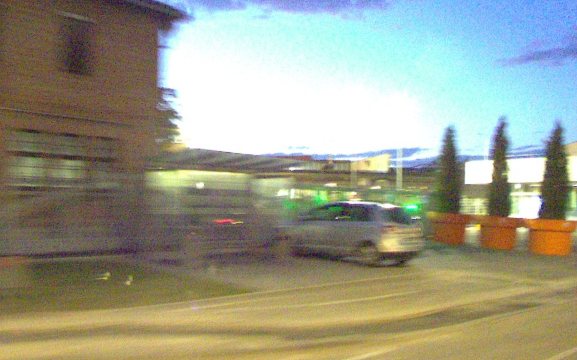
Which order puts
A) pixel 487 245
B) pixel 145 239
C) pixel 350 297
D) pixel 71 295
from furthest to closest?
1. pixel 487 245
2. pixel 145 239
3. pixel 350 297
4. pixel 71 295

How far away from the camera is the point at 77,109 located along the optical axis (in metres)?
14.8

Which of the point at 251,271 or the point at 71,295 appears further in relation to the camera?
the point at 251,271

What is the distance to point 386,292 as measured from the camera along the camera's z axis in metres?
11.1

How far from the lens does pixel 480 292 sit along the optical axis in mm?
11465

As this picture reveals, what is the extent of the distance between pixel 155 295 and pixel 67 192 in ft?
17.5

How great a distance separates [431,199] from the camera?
2789 centimetres

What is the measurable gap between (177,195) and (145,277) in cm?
561

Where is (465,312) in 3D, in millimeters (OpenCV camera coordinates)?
(2635, 1949, 9419)

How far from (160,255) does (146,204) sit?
1.25 meters

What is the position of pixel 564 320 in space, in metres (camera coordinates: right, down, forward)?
(3.82, 1.93, 8.97)

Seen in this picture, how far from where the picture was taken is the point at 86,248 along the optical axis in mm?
13727

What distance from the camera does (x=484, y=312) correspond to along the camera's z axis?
31.5ft

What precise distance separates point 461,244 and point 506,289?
11.8 metres

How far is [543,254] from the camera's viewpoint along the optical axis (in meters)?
21.0

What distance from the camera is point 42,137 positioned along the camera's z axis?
14.2 m

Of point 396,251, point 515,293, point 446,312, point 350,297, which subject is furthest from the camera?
point 396,251

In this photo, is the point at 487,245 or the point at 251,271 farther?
the point at 487,245

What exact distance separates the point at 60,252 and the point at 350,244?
7.41 metres

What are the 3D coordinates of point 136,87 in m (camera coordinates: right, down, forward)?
(-4.32, -2.56, 16.26)

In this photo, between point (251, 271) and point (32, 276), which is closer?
point (32, 276)

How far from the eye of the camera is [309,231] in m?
16.1

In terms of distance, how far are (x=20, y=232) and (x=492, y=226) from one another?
17470 mm
